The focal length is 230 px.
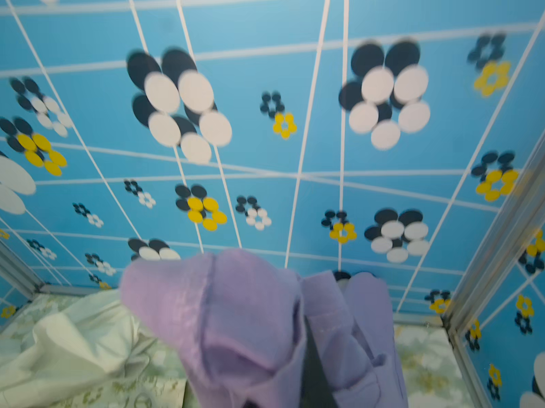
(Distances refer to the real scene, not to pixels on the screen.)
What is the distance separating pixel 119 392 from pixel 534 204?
0.744 metres

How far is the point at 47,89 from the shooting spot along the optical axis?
0.392 metres

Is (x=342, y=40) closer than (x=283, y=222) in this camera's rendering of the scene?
Yes

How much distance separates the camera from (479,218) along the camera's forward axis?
377 mm

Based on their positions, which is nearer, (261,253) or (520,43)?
(520,43)

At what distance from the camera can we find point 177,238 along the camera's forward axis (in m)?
0.557

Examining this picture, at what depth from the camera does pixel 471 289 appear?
44.8 centimetres

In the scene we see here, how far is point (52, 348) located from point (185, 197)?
0.386 m

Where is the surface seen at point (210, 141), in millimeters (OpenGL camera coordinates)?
(-104, 101, -394)

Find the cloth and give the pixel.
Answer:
[240, 318]

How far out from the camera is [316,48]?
28.8 centimetres

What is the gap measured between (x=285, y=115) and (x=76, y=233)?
60.6cm

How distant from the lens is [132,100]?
0.377 meters

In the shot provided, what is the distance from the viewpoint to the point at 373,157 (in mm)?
354

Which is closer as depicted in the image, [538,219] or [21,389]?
[538,219]

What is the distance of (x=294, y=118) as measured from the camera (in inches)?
13.51

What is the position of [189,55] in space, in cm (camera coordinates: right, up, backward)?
(-11.6, 19.7, -32.4)

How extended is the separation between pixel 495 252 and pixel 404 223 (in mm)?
161
